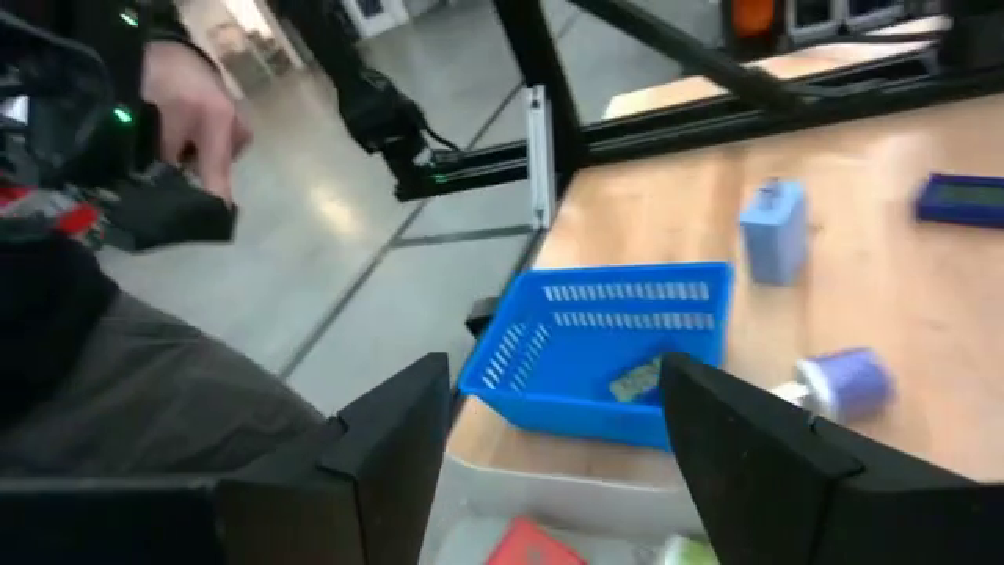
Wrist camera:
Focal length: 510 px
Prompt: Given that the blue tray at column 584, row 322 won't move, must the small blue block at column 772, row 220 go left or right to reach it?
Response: Left.

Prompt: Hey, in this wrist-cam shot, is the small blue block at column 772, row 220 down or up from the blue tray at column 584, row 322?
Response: Up.

